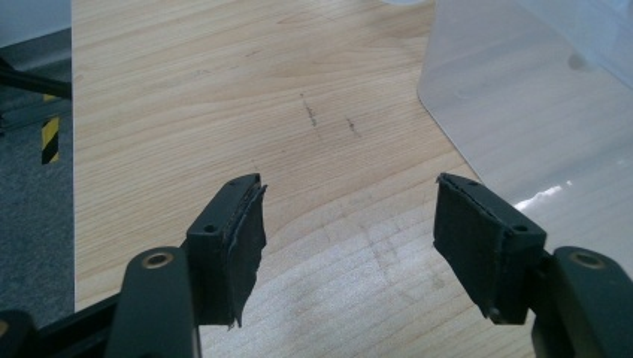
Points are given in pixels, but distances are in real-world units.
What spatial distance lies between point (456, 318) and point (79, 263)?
0.619 ft

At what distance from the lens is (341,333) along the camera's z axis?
5.68 inches

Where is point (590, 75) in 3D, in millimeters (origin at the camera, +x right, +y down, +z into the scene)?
(86, -33, 102)

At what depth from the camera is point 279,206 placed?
178mm

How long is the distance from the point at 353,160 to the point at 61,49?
145.1cm

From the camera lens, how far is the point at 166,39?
0.840 feet

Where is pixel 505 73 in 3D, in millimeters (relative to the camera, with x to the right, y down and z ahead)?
(79, -44, 136)

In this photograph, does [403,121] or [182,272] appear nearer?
[182,272]

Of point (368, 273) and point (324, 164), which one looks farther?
point (324, 164)

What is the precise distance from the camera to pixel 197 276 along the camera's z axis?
7.1 centimetres

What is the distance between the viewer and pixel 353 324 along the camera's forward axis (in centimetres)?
14.6

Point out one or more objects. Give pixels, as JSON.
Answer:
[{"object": "clear wall", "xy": [523, 96]}]

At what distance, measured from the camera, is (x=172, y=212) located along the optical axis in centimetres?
18.0

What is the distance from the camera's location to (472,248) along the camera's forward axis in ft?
0.265

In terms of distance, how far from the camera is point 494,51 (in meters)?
0.136

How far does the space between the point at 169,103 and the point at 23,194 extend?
99.9 centimetres

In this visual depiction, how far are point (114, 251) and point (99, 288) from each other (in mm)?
19

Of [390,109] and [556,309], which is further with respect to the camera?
[390,109]
